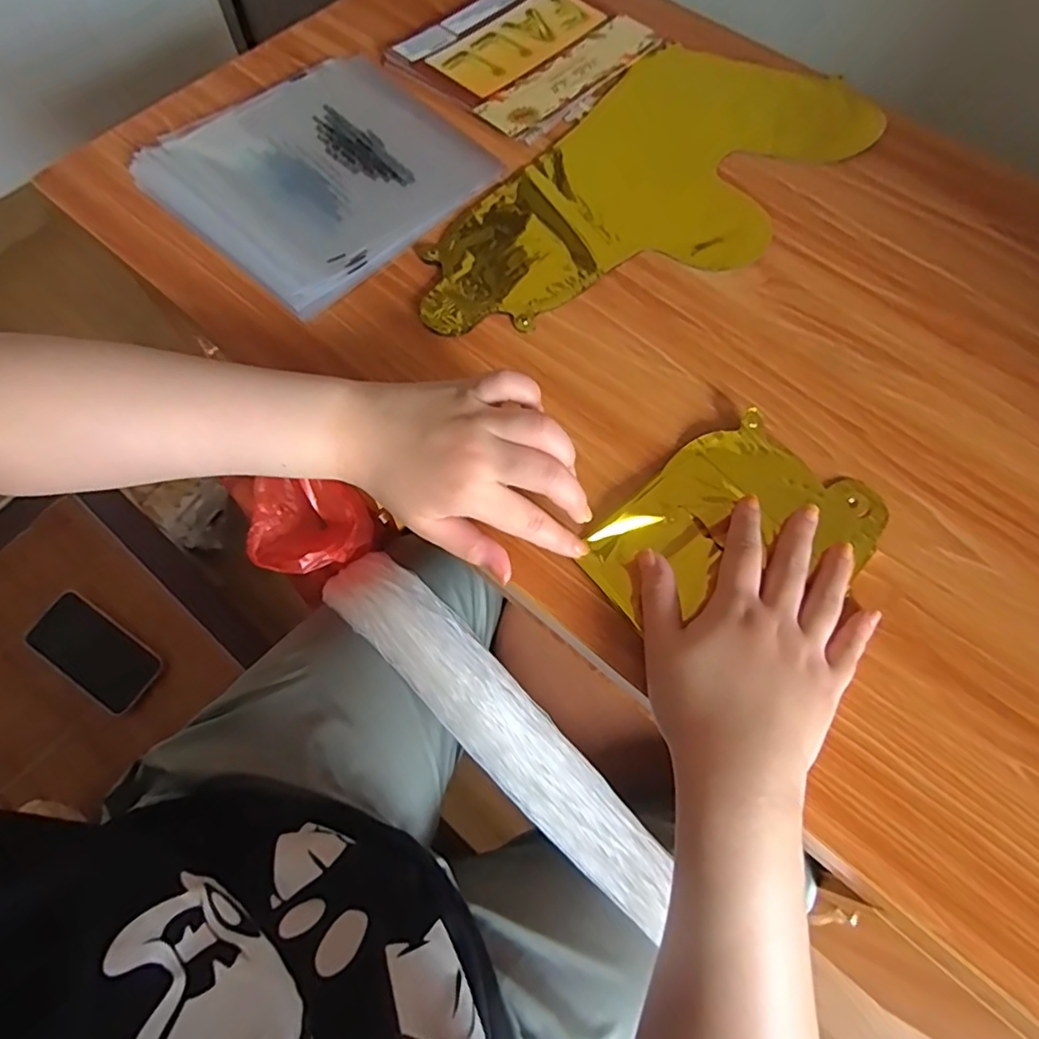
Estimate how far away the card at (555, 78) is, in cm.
52.5
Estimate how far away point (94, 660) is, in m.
0.652
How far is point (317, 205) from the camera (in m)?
0.470
